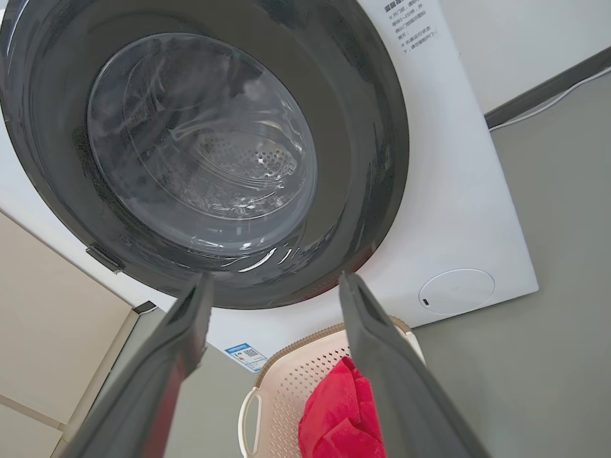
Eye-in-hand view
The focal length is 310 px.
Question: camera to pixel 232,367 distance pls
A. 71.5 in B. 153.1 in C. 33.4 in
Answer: C. 33.4 in

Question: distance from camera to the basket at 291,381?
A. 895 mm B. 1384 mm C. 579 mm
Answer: C. 579 mm

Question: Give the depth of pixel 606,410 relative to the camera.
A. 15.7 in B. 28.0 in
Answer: A. 15.7 in

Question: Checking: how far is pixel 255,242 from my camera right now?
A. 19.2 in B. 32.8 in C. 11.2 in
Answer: A. 19.2 in

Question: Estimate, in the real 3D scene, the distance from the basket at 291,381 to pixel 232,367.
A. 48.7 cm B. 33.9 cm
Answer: B. 33.9 cm

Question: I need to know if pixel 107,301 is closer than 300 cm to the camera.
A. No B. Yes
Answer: B. Yes

